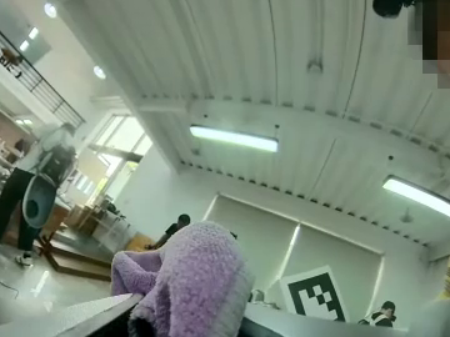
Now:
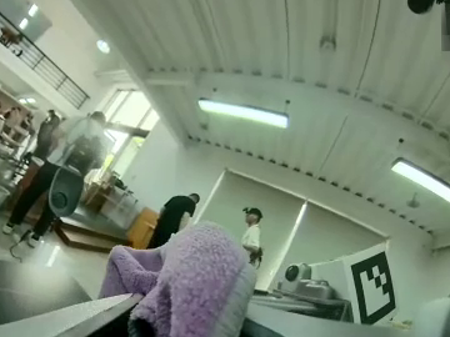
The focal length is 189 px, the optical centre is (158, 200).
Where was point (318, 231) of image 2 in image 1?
[312, 252]
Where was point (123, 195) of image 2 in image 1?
[115, 219]
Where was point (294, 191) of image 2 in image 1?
[286, 214]
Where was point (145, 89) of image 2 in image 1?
[139, 115]
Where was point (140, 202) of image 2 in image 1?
[132, 227]
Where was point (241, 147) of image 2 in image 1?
[233, 172]
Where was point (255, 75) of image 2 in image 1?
[245, 101]
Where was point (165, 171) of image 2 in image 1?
[158, 196]
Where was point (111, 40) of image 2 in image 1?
[107, 67]
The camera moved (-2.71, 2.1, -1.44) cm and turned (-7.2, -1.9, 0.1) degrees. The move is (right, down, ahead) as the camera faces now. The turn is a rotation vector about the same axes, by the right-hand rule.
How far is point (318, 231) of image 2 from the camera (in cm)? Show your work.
In image 1: (312, 252)
Lens distortion: too large to triangulate
Estimated depth ≈ 279.9 cm
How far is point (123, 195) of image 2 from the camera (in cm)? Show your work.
In image 1: (115, 219)
Lens distortion: small
With the camera's turn undone = (115, 219) rotated by (7.2, 1.9, -0.1) degrees = (122, 195)
Disparity in x = 122 - 123 = -1 px, too small to triangulate
Estimated depth ≈ 391.1 cm
